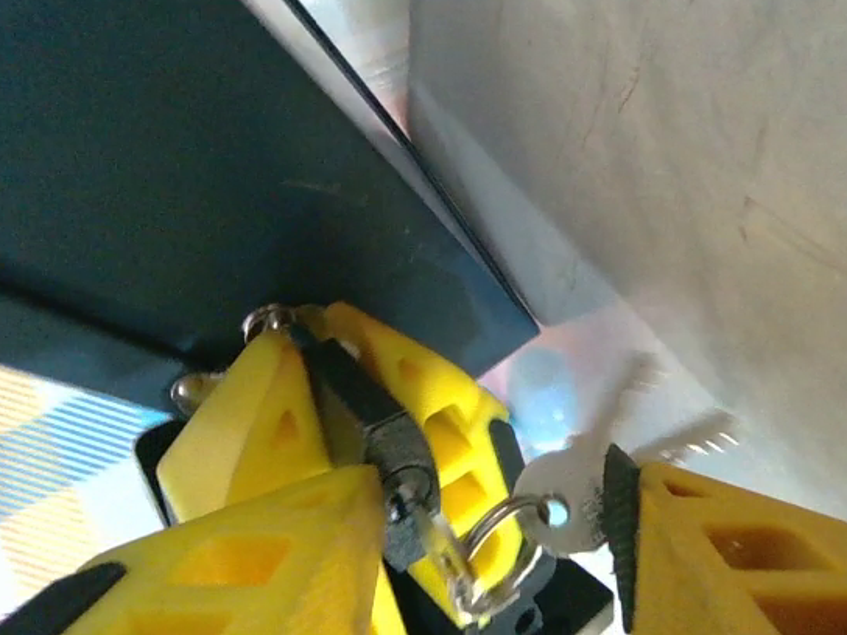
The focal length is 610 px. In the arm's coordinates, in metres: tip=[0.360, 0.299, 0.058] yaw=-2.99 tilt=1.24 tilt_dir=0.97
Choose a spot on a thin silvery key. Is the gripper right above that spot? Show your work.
Thin silvery key: pixel (564, 477)
Going straight down, the gripper lands at: (492, 495)
Offset right in the image ≈ 0.003 m
Offset up in the image ≈ -0.009 m, after correcting for the viewing angle (in raw pixels, the point is above the landing spot)
Image right, in the arm's axes = (cos(yaw), sin(yaw)) = (cos(-2.99), sin(-2.99)) = (-0.989, -0.151)
Image up, in the arm's axes = (-sin(yaw), cos(yaw)) = (0.151, -0.989)
Move = offset right · image right + offset up · image up = 0.003 · (-0.989, -0.151) + (-0.009) · (0.151, -0.989) = (-0.004, 0.008) m
New position = tip + move = (0.360, 0.299) + (-0.004, 0.008) = (0.356, 0.307) m
Distance to move = √((-0.004)² + 0.008²) = 0.009 m
Lined up (within 0.02 m)? 0.009 < 0.02, so yes
